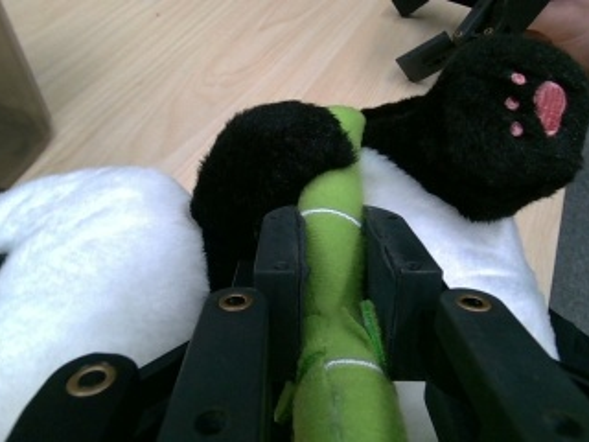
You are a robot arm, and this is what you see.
From the camera, how far is the green bamboo stalk at pixel (330, 249)?
a. 96 mm
b. 38 mm
c. 60 mm
a. 96 mm
Where along the depth axis is the point at (369, 299), counting from the camera?
a. 133 mm
b. 91 mm
b. 91 mm
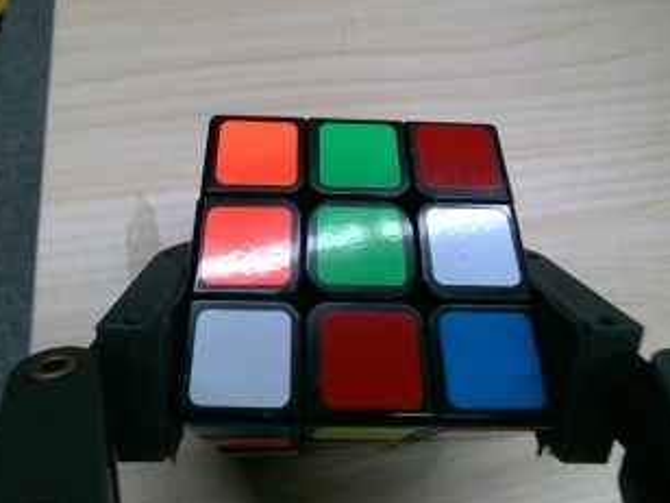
From the camera, how far is the puzzle cube at pixel (357, 262)?
a. 40 mm
b. 115 mm
c. 81 mm
d. 57 mm
c. 81 mm
Where along the depth axis is the point at (44, 20), counting from the camera?
a. 1898 mm
b. 1060 mm
b. 1060 mm
